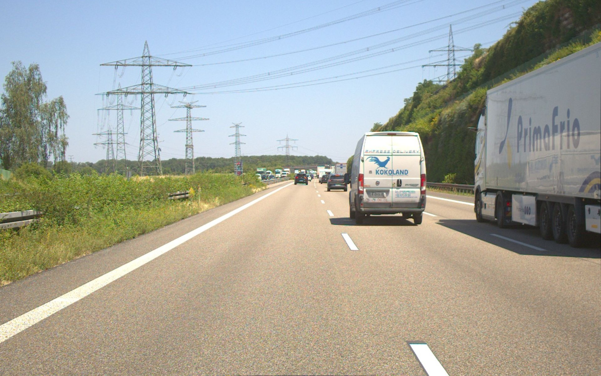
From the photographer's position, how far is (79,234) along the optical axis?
70.7ft

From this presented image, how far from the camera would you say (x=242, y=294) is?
13498 mm

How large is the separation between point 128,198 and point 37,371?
22.9 meters

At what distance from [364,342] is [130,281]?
6.30 meters

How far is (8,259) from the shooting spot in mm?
15864

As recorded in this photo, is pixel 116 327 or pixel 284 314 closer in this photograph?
pixel 116 327

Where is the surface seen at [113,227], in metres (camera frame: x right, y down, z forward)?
(-4.11, 0.95, 23.79)

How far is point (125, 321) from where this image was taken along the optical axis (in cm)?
1101

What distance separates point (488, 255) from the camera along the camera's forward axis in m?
19.8

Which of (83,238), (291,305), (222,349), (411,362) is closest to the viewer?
(411,362)

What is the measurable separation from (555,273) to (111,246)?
9177mm

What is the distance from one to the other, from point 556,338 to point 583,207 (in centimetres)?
1284

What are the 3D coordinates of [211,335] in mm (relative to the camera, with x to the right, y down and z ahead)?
(-832, 1428, 10209)

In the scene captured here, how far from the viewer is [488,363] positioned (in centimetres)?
860

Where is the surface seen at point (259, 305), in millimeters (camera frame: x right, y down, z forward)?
(-449, 1384, 12287)

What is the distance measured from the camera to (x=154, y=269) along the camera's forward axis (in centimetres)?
1695

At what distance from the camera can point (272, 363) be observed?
28.2 feet

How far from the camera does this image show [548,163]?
25328mm

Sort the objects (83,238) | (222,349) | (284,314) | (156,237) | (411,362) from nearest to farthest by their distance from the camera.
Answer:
(411,362), (222,349), (284,314), (83,238), (156,237)

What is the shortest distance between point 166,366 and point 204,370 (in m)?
0.39

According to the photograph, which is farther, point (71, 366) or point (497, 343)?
point (497, 343)

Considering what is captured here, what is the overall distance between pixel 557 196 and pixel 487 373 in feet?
55.8

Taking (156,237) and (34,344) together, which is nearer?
(34,344)
